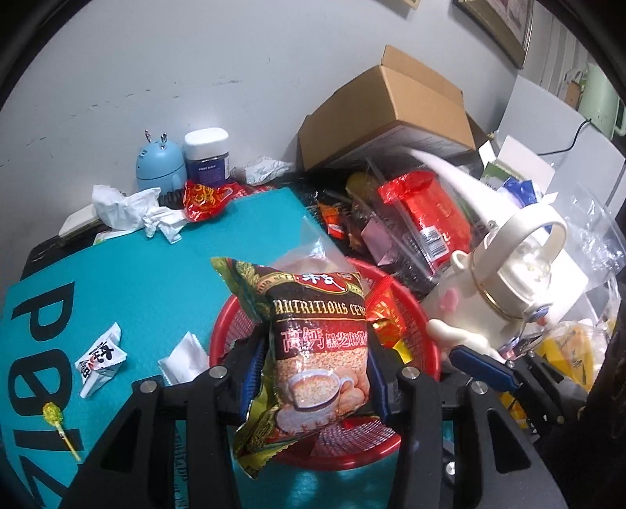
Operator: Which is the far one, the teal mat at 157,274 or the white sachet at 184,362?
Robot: The teal mat.
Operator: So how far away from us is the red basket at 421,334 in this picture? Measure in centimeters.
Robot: 18.8 cm.
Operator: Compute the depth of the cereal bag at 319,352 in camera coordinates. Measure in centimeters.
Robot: 7.5 cm.
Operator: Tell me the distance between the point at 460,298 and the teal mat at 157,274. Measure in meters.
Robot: 0.317 m.
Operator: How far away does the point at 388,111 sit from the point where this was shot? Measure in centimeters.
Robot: 22.8 cm.
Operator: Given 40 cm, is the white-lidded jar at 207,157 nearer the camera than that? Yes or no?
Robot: Yes.
